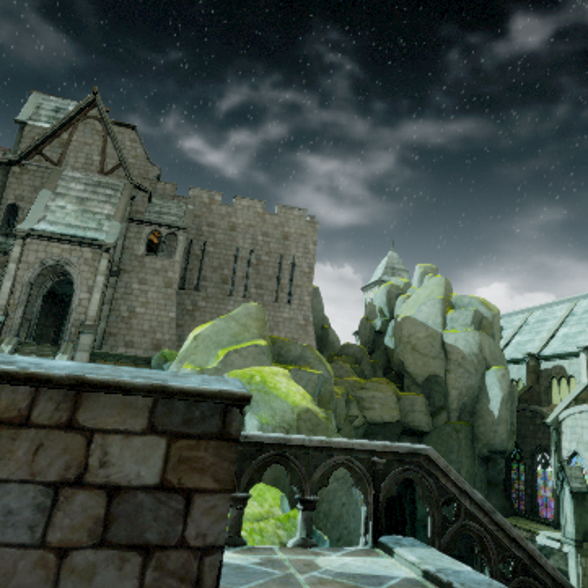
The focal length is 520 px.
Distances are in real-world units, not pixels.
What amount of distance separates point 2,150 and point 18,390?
45.1 metres

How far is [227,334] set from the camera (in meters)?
25.3

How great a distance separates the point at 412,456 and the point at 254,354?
57.3ft

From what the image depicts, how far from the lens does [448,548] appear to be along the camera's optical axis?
23.6ft

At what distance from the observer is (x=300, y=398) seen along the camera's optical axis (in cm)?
1690

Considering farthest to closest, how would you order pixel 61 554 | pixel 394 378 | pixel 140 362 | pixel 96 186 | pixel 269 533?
pixel 394 378 → pixel 96 186 → pixel 140 362 → pixel 269 533 → pixel 61 554

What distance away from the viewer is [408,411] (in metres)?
36.5

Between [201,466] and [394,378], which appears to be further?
[394,378]

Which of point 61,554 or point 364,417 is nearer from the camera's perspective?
point 61,554

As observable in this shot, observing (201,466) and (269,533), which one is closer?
(201,466)

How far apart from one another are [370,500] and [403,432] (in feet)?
102

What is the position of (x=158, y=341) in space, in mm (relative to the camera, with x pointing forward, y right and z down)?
(31973, -7904, 2609)

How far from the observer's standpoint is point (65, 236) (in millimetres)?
28433

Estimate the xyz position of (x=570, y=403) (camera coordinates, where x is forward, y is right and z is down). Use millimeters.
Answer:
(34918, 18725, 7206)

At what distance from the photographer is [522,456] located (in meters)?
38.2

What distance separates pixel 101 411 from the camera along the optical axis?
3479 mm

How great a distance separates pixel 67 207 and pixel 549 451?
1346 inches

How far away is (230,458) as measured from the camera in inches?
143

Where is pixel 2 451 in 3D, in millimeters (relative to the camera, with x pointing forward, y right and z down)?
(3317, -1706, 907)

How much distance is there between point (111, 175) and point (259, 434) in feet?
99.9

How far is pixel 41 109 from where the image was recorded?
33855mm

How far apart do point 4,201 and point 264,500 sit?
27.2 meters

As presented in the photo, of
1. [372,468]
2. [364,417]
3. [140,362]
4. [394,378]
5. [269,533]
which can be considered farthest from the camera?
[394,378]
